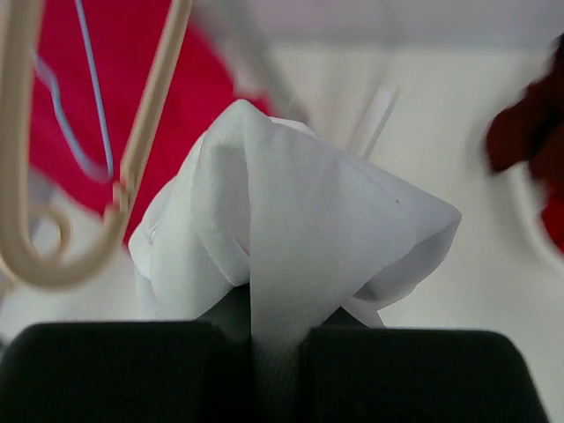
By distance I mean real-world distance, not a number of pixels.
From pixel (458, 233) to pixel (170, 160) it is 48 cm.
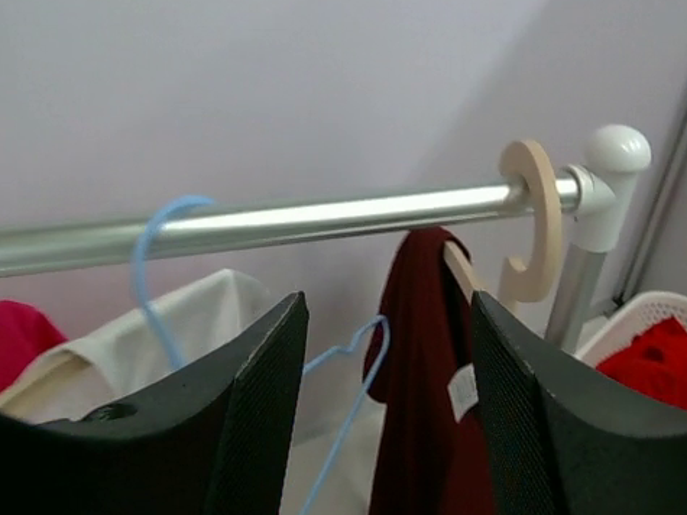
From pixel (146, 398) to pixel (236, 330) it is 36 cm.
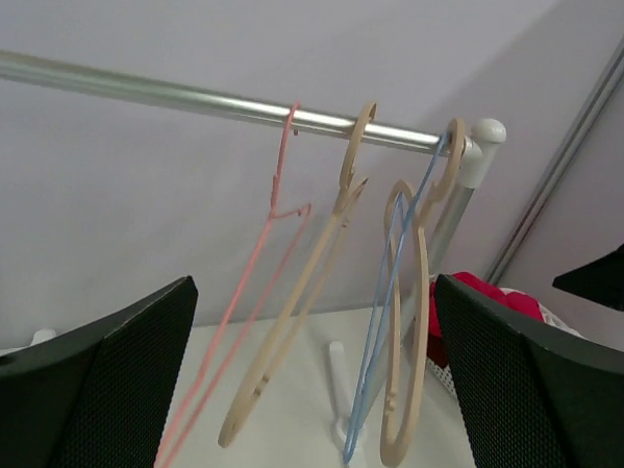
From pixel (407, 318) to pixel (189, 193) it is 38 cm.
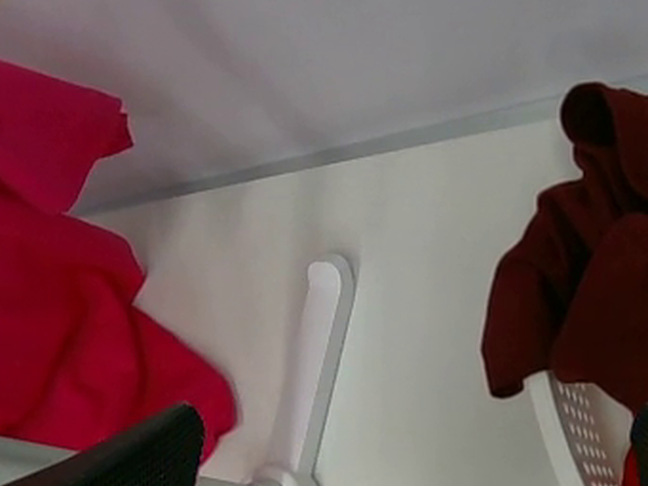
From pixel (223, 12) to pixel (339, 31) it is 8 cm.
